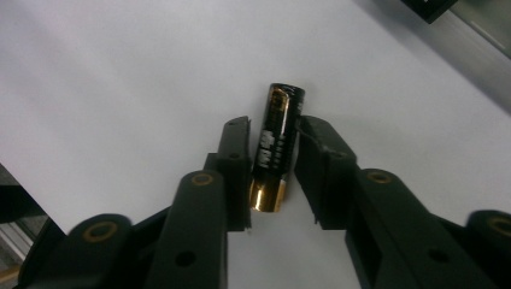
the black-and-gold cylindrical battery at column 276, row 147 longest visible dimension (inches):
2
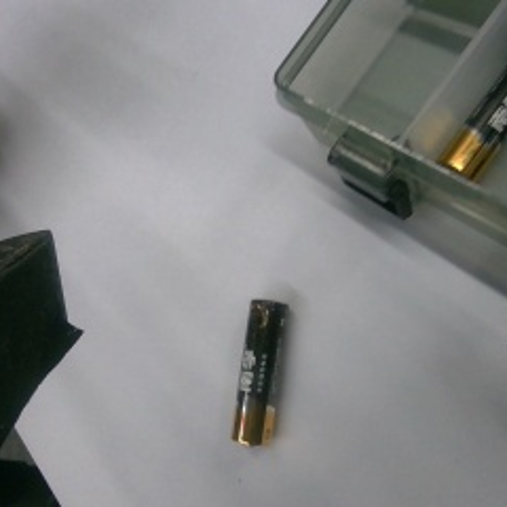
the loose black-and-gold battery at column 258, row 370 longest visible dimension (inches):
2
